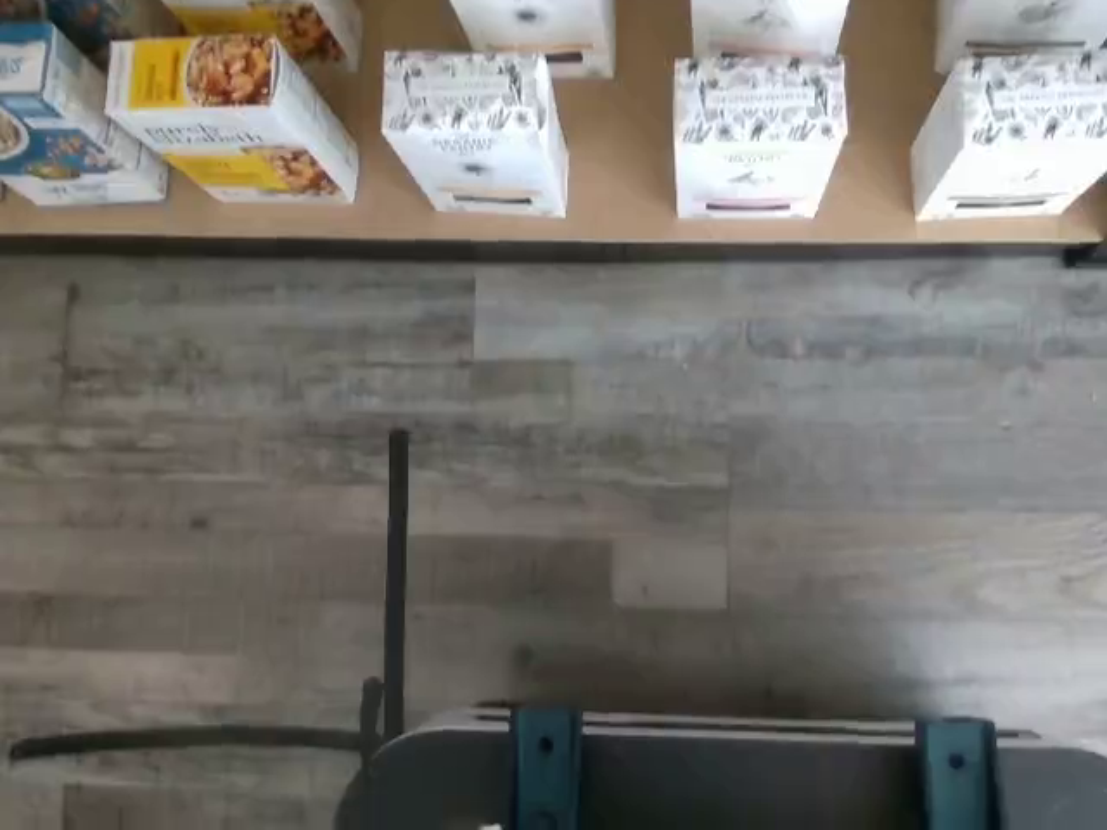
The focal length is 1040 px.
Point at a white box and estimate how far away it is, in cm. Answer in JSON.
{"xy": [471, 125], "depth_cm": 77.1}
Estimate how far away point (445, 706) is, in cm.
97.1
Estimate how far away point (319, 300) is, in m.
1.038
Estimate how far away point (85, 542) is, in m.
1.034
